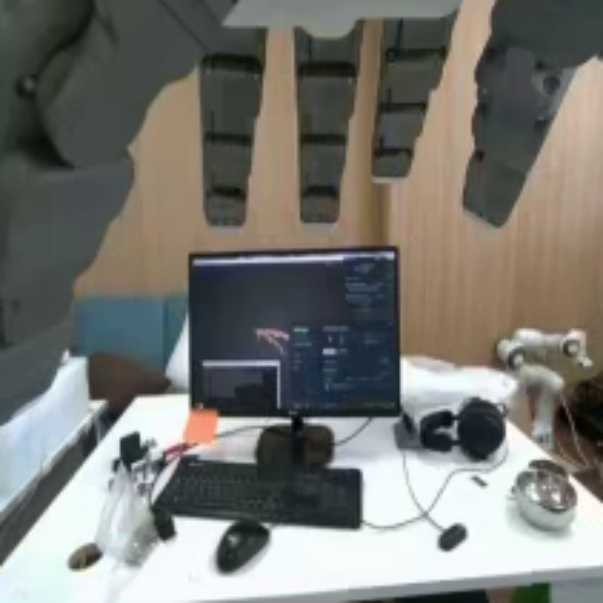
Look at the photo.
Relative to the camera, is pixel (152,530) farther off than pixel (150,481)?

No

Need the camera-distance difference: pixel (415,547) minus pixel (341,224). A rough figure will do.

Roughly -1933mm.

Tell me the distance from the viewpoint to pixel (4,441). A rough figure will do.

Depth: 889mm.

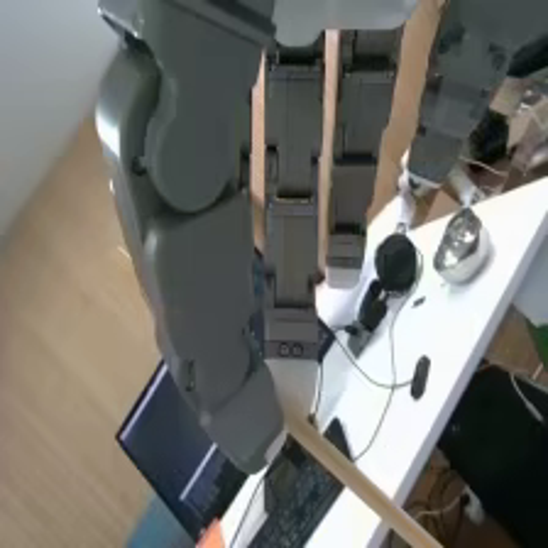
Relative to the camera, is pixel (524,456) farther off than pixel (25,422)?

No

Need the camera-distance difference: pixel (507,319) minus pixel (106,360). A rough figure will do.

Roughly -916mm.

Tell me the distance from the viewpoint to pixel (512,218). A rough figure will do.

Depth: 625mm.

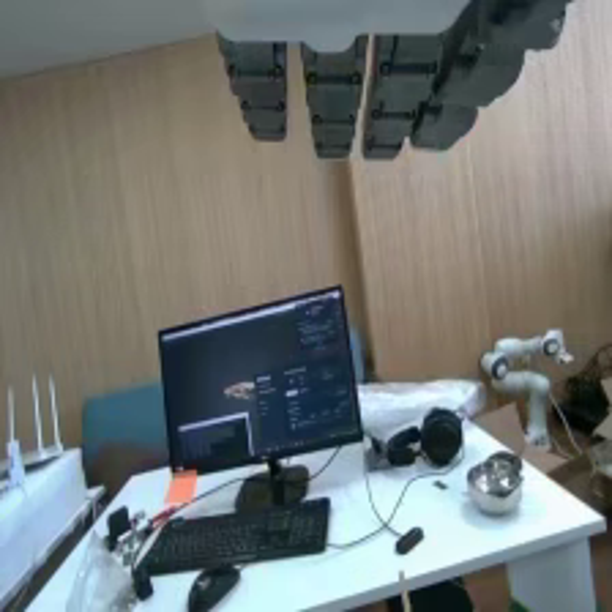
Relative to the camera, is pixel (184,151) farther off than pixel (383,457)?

Yes

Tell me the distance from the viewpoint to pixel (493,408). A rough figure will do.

Depth: 2580mm.

